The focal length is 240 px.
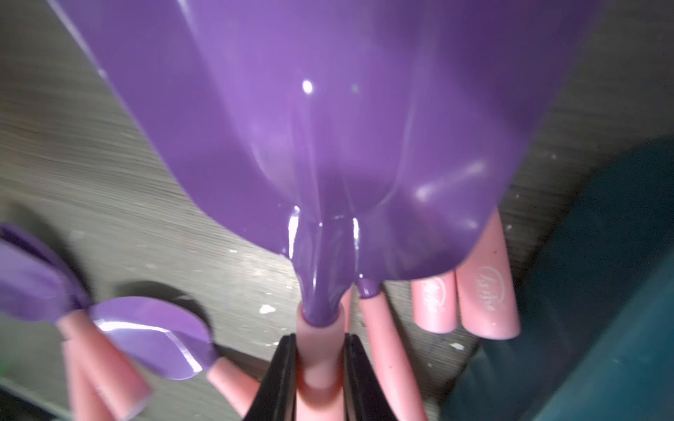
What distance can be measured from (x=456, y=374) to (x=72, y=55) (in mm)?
356

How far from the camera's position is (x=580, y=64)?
0.12 m

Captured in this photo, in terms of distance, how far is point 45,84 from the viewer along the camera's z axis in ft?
0.62

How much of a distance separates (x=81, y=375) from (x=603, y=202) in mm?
396

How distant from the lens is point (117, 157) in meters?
0.19

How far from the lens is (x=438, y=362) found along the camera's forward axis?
0.17 m

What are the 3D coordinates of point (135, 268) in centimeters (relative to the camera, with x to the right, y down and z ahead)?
(-16.5, 4.6, 20.6)

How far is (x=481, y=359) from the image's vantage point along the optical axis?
0.15m

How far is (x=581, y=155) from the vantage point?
12.6 cm

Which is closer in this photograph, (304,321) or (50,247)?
(304,321)

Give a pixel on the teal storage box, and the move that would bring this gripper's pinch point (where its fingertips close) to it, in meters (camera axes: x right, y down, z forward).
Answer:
[601, 274], offset (0.114, -0.027, 0.002)

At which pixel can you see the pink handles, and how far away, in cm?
(487, 291), 11.9 cm

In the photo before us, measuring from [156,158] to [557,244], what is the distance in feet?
0.87

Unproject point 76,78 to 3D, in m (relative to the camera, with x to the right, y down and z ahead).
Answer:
(-0.191, -0.096, 0.181)

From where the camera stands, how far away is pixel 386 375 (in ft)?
0.48

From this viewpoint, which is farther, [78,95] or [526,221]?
[78,95]

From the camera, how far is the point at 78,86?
182 mm

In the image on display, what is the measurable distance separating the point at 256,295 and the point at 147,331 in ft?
0.36

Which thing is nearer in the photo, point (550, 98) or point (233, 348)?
point (550, 98)
